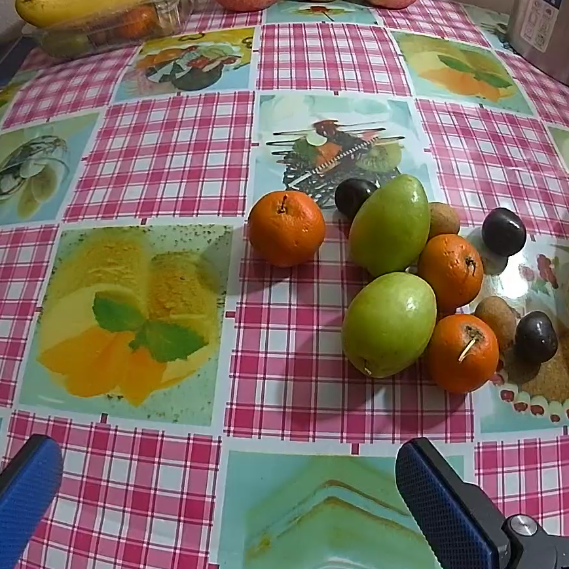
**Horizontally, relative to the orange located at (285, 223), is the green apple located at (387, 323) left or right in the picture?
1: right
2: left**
1

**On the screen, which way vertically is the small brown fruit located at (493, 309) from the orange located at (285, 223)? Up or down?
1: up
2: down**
2

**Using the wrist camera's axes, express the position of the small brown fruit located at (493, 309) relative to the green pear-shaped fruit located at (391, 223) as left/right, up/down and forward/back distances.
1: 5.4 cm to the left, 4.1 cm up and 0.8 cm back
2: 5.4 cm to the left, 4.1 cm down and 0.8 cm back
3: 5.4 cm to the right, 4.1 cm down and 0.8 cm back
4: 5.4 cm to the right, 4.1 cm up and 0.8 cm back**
3

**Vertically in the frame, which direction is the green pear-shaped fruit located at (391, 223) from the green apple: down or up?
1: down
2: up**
2

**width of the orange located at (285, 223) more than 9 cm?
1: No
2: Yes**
1

